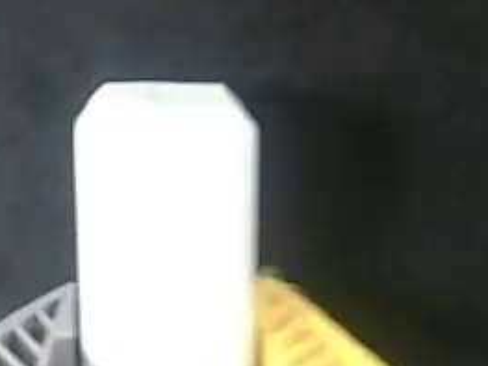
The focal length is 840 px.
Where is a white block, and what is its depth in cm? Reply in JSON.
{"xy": [164, 149], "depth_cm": 10.1}
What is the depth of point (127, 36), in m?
0.13
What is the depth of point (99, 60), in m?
0.14
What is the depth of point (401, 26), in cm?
12.5
